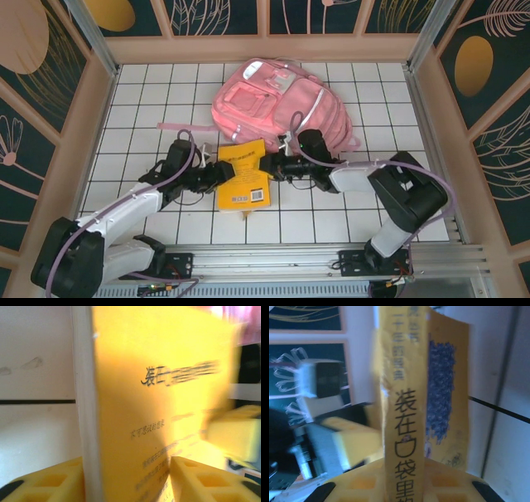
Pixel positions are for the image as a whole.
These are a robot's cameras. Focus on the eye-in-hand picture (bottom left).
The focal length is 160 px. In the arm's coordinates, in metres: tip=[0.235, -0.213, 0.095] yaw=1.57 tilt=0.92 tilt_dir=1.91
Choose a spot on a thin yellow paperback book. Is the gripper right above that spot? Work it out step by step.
Thin yellow paperback book: pixel (163, 412)
Going straight down, the gripper lands at: (132, 463)
Error right in the picture: about 0.012 m
Error up in the picture: about 0.030 m
Picture right, in the arm's axes = (cos(yaw), sin(yaw)) = (cos(1.57), sin(1.57)) = (0.001, 1.000)
Picture up, in the arm's axes = (-sin(yaw), cos(yaw)) = (-1.000, 0.001)
Move = error right * picture right + error up * picture up = 0.012 * (0.001, 1.000) + 0.030 * (-1.000, 0.001) = (-0.030, 0.012) m
Goal = tip + move = (0.235, -0.213) + (-0.030, 0.012) = (0.205, -0.201) m
Length of the move = sqrt((-0.030)^2 + 0.012^2) = 0.032 m
Lined up (within 0.02 m)? 0.032 >= 0.02, so no
